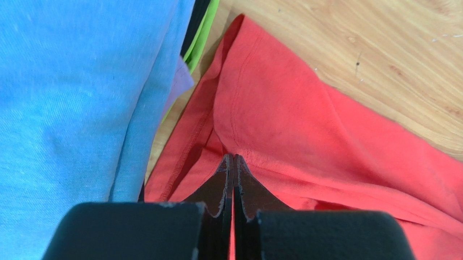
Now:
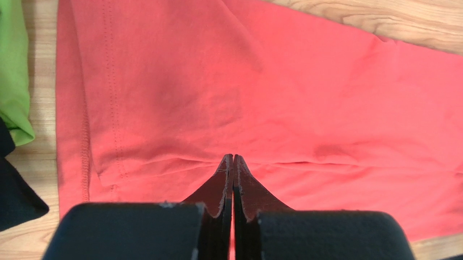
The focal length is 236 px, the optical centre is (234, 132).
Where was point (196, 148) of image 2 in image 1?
hidden
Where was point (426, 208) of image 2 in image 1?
out of view
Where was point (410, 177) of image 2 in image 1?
out of view
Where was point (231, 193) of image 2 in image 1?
on the gripper
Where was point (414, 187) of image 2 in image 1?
out of view
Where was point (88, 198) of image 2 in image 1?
hidden
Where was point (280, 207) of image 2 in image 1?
on the gripper
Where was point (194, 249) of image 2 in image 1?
on the gripper
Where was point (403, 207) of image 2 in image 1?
out of view
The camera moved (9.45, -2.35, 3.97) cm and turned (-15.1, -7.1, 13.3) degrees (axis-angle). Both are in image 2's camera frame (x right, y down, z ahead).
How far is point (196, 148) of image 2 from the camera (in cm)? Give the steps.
Same point in image 1: hidden, so can't triangulate
Estimated depth ≈ 21.1 cm
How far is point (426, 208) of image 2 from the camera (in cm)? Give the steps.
Same point in image 1: out of view, so can't triangulate
Estimated depth ≈ 36.7 cm
